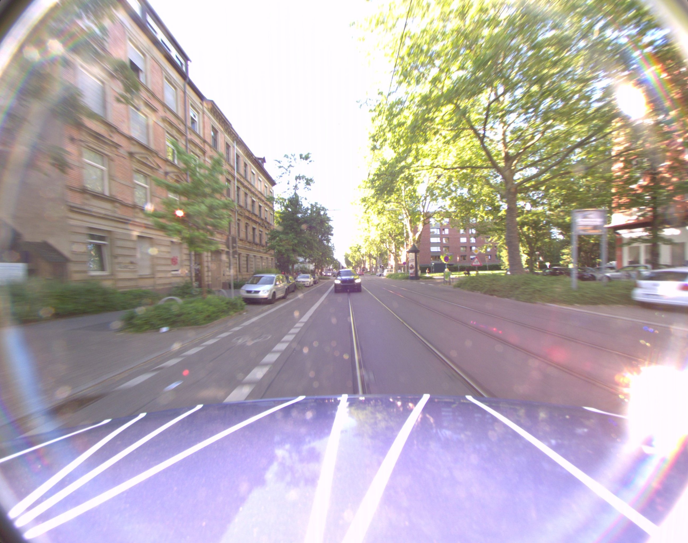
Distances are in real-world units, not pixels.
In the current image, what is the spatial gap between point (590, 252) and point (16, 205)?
70225 millimetres

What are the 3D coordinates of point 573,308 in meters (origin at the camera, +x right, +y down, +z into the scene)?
(8.99, 1.34, 9.54)

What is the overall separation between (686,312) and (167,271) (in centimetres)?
2312

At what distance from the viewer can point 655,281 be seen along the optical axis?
7993mm

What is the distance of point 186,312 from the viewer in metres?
7.41

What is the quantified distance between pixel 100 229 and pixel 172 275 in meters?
4.82

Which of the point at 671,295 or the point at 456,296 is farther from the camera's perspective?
the point at 456,296

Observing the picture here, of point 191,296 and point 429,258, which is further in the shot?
point 429,258

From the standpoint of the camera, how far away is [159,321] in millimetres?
6887

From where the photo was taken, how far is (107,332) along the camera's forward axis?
269 inches

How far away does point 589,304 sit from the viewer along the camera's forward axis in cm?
957

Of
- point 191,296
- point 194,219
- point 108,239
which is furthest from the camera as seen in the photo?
point 191,296

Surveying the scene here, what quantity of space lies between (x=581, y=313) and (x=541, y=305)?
1878 mm

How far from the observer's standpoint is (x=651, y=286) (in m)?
8.09

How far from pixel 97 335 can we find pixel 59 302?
8.97 feet

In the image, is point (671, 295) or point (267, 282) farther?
point (267, 282)

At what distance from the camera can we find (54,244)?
939cm

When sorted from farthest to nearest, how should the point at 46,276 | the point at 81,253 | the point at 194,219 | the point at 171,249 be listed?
the point at 171,249 → the point at 81,253 → the point at 46,276 → the point at 194,219

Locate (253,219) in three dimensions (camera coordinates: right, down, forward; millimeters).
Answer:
(-10630, -6275, 27895)

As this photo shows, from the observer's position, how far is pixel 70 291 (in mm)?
8146

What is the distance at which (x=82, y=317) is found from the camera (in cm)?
845

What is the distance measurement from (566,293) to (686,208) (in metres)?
15.3

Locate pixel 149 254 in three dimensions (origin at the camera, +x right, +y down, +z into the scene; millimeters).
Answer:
(-10998, -1128, 13546)
